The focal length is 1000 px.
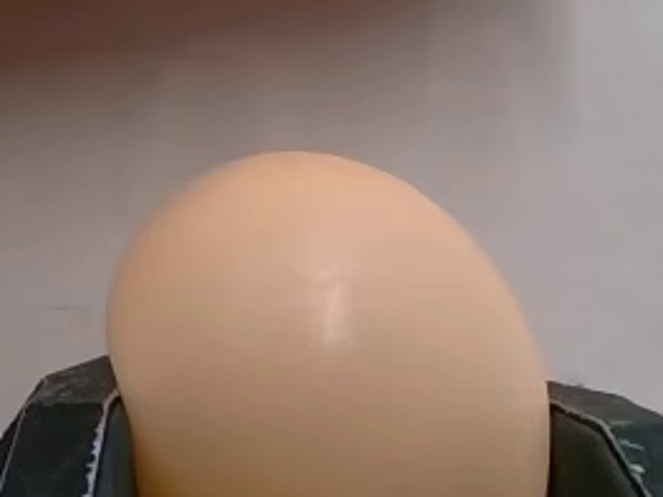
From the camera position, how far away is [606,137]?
0.165 m

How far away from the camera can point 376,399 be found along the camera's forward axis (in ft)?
0.262

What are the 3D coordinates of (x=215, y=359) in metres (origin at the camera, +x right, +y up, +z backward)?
(-0.010, -0.009, -0.081)

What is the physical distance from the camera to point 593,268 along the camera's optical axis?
15.1 centimetres

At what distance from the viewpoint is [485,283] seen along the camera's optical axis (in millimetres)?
92

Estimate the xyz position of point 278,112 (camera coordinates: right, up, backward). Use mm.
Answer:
(-7, 18, -136)

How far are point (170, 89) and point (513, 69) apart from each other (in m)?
0.058

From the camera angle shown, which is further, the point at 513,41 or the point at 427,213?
the point at 513,41

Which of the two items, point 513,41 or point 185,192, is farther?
point 513,41

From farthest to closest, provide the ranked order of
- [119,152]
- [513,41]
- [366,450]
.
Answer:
[513,41], [119,152], [366,450]

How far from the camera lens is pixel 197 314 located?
84 mm

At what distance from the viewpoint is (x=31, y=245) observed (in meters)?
0.111

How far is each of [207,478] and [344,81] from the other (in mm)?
77

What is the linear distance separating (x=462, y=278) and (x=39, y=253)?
5.0 cm

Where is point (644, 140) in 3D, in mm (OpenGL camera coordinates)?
(51, 17, -169)

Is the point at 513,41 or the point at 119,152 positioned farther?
the point at 513,41

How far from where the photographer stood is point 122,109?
12.5 centimetres

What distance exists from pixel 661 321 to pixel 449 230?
0.234 ft

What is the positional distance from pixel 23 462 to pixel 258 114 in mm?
69

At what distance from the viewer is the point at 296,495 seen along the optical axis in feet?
0.257

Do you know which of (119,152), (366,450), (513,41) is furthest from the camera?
(513,41)

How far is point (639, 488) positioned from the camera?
0.075 meters

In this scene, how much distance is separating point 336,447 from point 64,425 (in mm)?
23
